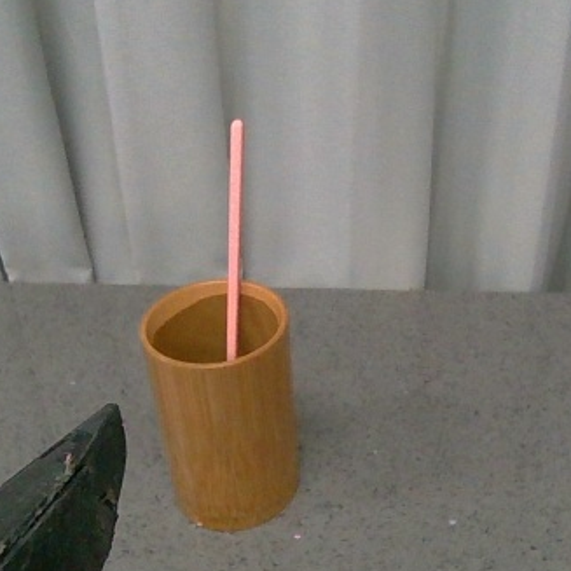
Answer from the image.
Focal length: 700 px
The width of the holder located at (220, 405) is 7.2 cm.
